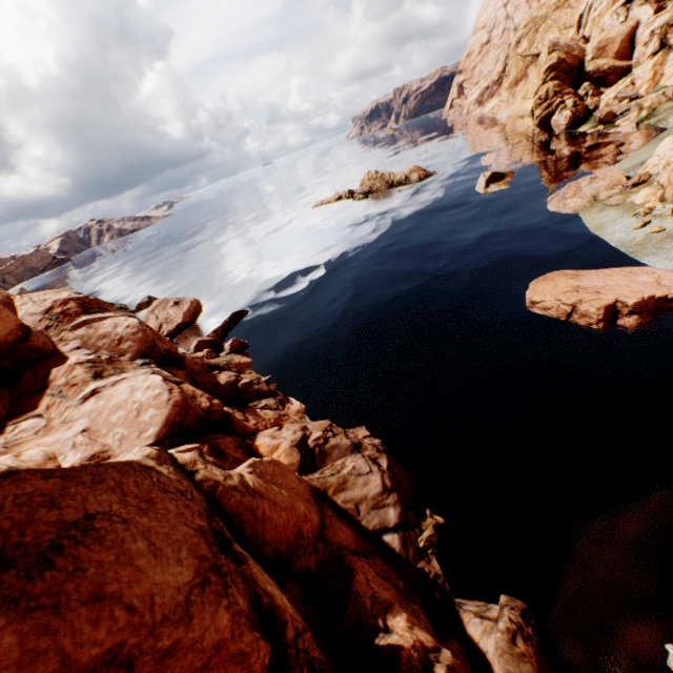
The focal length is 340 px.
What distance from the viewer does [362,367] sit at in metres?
13.7

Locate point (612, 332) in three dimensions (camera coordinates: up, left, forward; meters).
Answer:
(0.12, -8.90, 10.84)

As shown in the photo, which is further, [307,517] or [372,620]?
[307,517]

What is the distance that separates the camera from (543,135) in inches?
1538

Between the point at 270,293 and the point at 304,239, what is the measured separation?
12.6 meters

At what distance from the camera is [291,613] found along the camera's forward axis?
316 cm

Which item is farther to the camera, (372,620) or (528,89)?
(528,89)

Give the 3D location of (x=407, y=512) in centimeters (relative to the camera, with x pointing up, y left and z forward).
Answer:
(-410, -165, 782)

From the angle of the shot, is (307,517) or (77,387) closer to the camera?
(307,517)

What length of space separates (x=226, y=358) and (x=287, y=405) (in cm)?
540

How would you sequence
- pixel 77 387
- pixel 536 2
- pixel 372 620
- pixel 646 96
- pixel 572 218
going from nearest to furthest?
1. pixel 372 620
2. pixel 77 387
3. pixel 572 218
4. pixel 646 96
5. pixel 536 2

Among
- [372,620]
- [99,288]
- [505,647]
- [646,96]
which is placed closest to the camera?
[372,620]

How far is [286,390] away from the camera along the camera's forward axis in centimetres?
1408

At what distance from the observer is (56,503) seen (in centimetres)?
284

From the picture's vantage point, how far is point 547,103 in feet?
122

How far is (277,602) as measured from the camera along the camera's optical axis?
10.3ft

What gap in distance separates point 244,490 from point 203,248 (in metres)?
51.5

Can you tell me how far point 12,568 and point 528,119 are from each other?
68629 millimetres

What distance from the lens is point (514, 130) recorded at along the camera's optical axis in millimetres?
47375

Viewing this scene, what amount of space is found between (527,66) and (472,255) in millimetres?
69407

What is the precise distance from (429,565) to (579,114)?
152 ft

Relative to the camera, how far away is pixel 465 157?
1698 inches

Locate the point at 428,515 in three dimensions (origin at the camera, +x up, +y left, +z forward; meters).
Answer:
(-4.25, -2.18, 7.97)
